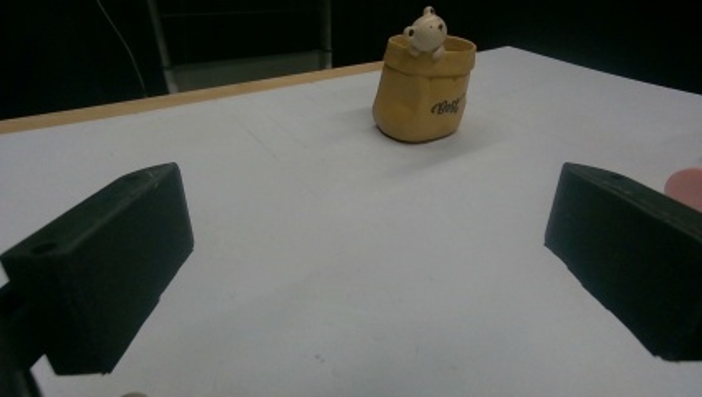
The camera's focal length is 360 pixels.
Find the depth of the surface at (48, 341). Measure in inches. 2.2 inches
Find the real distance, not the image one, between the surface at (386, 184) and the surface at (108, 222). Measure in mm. 214 millimetres
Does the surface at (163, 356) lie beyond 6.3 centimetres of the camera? Yes
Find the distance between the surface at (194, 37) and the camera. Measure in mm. 1501 millimetres
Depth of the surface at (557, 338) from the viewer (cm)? 16.4 centimetres
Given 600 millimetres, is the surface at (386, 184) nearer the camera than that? Yes
